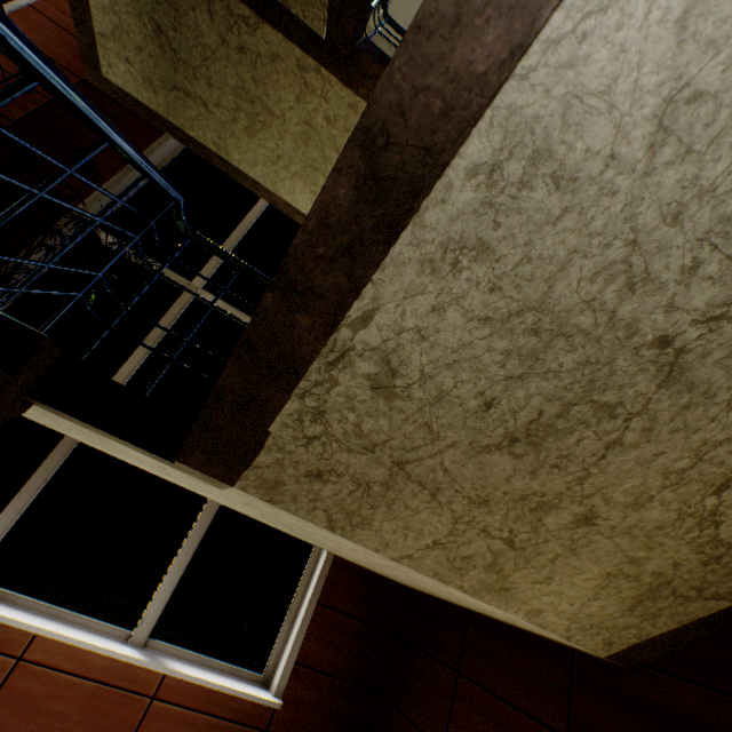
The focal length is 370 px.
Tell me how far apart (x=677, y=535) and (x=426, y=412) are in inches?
47.7

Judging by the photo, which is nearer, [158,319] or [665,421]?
[665,421]

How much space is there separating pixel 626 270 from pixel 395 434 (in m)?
0.84

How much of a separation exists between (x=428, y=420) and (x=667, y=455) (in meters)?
0.85

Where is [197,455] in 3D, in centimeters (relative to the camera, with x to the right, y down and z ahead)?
(-65, 35, 142)

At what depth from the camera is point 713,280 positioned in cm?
97

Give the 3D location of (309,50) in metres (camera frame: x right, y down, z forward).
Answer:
(-0.50, -2.79, 3.25)

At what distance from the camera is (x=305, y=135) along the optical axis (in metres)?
3.91

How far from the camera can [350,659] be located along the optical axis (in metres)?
3.60

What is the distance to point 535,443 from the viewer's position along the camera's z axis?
129 centimetres

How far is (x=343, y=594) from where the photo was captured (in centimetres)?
376

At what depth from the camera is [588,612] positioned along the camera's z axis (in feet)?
5.95

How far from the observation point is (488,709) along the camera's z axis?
104 inches

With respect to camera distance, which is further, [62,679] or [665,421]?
[62,679]

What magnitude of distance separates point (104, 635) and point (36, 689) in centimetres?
45

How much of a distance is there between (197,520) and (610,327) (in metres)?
3.73

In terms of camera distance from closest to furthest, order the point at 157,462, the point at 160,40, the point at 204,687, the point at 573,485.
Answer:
1. the point at 573,485
2. the point at 157,462
3. the point at 204,687
4. the point at 160,40

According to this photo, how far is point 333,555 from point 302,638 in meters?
0.75

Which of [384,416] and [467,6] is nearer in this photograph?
[467,6]

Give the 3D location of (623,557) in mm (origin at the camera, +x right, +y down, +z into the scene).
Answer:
(1113, 827, 1580)

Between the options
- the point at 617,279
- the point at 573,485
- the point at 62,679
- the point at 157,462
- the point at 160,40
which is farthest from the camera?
the point at 160,40

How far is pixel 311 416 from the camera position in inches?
50.7

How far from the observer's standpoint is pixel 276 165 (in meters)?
4.35
